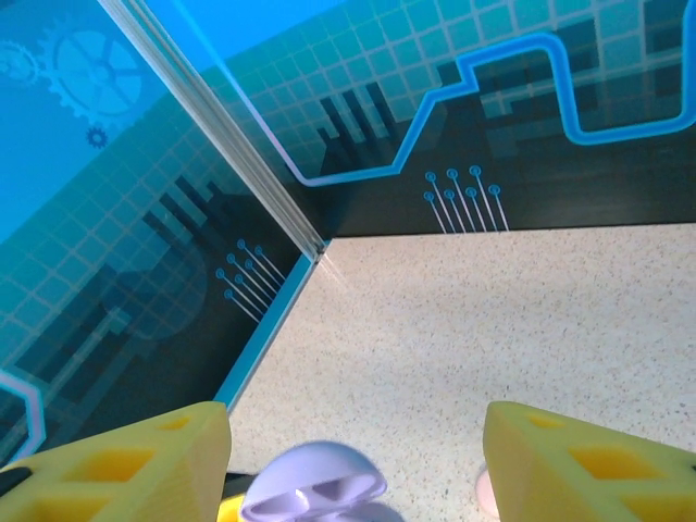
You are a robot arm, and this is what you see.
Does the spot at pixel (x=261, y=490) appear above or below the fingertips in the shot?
below

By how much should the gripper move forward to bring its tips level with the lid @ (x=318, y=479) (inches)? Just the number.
0.7

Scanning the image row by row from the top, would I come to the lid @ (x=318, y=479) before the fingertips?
no

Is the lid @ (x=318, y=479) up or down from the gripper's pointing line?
down

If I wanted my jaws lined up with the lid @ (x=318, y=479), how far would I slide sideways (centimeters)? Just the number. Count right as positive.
-1.1

